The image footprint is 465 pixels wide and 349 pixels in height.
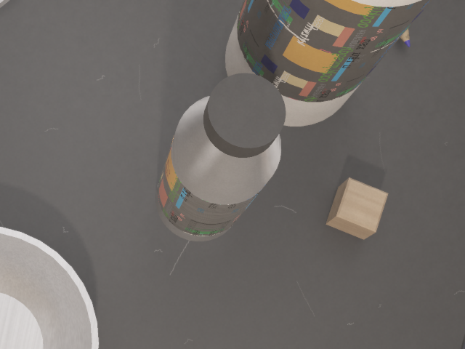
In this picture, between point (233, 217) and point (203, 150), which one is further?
point (233, 217)

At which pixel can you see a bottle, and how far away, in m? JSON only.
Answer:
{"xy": [221, 157], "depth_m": 0.341}

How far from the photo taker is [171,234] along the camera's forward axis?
1.494ft

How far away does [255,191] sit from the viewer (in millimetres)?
367

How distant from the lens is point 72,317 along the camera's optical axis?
0.42m

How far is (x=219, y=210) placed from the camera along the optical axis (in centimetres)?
38.6

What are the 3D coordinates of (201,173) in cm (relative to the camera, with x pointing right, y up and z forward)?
(-1.3, 0.0, 35.4)

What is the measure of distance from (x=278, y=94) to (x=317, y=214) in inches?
6.05

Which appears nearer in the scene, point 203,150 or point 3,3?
point 203,150

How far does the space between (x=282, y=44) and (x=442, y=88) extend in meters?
0.15

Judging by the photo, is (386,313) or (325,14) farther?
(386,313)

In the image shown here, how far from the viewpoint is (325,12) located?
354 millimetres

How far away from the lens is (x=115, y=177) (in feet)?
1.50

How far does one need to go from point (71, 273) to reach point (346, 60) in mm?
161

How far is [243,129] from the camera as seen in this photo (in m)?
0.32

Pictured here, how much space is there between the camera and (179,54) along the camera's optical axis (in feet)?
1.58

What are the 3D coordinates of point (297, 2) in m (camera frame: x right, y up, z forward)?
(0.027, 0.072, 0.362)

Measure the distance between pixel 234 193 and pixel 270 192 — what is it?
0.370 feet
